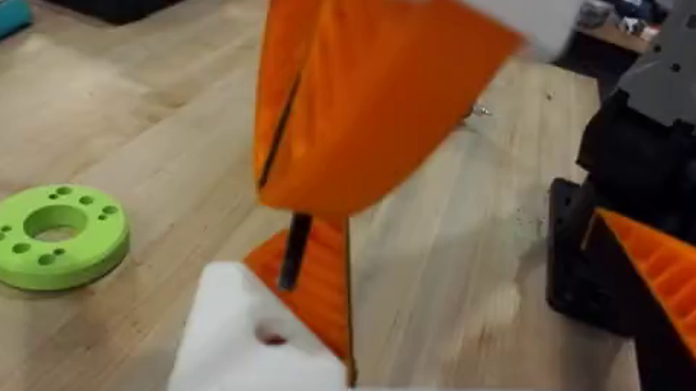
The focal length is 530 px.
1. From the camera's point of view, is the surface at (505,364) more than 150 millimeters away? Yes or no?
yes
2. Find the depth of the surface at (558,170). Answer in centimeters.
60.4 centimeters
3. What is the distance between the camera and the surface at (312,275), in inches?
6.6 inches
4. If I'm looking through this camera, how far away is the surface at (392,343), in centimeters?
35.4 centimeters
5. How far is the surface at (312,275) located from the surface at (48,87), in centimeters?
46.0 centimeters
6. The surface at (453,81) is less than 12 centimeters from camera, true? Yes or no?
yes
